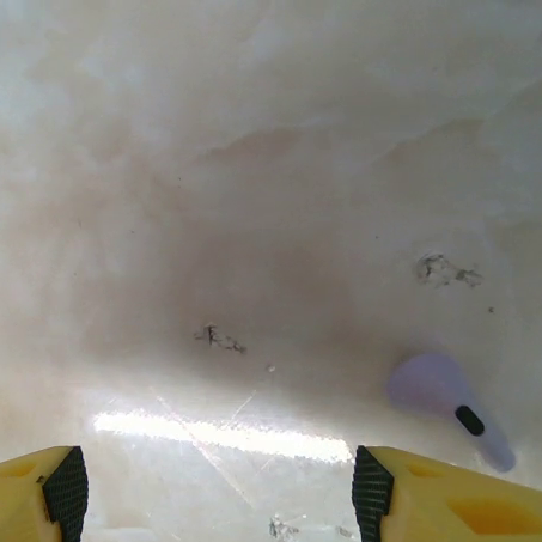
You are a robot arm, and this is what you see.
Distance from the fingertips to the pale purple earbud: 2.0in.
